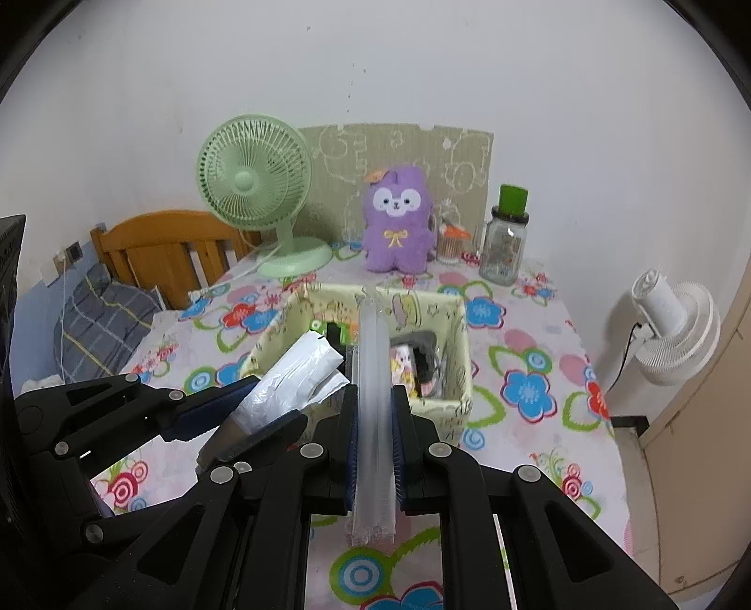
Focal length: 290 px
In camera depth, does carrying the fuzzy purple plush toy to the pink printed pouch take it farther from the lens or closer to the lens? closer
For the mint-green plastic desk fan to end up at the green lid, does it shift right or left? right
With the gripper camera view in mind, would the fuzzy purple plush toy be wider than 3.8 inches? Yes or no? yes
